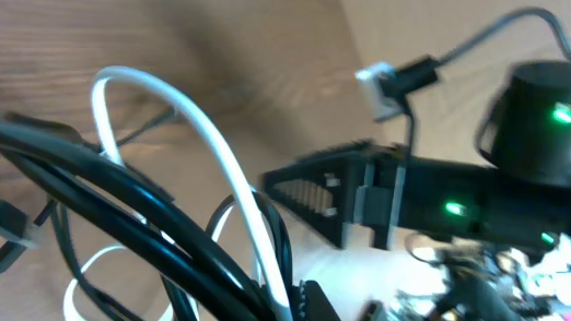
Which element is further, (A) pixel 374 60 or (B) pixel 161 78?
(A) pixel 374 60

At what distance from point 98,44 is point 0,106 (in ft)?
0.36

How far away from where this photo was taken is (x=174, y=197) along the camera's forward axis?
36.6 centimetres

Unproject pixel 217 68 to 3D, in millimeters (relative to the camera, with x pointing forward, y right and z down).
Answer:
(467, -89, -120)

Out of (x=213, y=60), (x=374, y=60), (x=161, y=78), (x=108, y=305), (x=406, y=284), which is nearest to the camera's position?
(x=108, y=305)

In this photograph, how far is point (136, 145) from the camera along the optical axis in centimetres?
34.6

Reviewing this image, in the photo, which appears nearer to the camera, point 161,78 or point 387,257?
point 161,78

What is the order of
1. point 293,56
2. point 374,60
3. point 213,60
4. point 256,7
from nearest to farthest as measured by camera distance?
point 213,60 < point 256,7 < point 293,56 < point 374,60

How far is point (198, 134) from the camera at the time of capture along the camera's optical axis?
1.354 ft

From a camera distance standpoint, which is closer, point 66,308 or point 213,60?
point 66,308

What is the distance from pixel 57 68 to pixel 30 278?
0.17m

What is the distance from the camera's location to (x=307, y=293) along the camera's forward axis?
82 mm

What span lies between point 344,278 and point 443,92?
0.50 metres

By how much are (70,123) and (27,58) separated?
59mm

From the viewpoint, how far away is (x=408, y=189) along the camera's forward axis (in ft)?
0.80

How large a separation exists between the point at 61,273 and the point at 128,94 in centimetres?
17.6

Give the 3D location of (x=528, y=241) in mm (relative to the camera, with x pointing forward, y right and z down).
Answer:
(221, 154, 51)

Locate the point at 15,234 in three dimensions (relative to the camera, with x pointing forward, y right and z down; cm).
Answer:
(23.4, -18.2, 5.0)

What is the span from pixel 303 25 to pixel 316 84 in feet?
0.39

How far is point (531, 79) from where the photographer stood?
0.624ft

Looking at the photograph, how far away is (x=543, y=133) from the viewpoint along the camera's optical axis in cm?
18.8

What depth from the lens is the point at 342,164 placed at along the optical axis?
232mm

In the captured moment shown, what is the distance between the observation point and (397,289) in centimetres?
76.8
